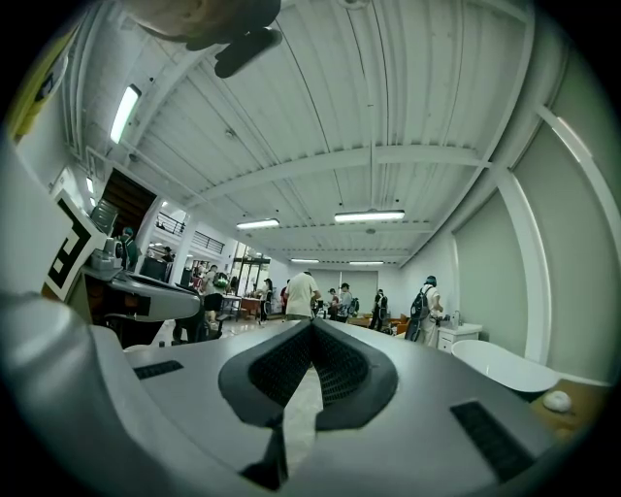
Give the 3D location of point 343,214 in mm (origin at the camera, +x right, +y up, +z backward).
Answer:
(543, 578, -2496)

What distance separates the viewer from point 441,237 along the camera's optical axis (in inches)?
102.56

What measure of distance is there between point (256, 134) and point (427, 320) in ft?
12.106

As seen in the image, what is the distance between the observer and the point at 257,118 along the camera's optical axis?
132.3 centimetres

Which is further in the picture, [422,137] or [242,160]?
[242,160]

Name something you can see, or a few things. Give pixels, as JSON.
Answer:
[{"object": "white ribbed ceiling", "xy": [389, 96]}]

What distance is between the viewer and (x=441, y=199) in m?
2.062

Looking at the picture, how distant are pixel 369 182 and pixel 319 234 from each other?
1.900 meters

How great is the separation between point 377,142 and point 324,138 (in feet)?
2.135

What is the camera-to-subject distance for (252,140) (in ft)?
5.258

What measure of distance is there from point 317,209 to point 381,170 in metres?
1.481

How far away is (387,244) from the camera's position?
4147 mm

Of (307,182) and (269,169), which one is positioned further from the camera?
(307,182)

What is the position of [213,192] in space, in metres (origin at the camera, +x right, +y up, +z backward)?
(-1.908, 1.060, -2.451)

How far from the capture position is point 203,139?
4.961 ft

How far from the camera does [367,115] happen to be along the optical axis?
1.184m

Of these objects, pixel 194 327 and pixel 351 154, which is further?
pixel 351 154

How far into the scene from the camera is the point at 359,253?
472.0cm
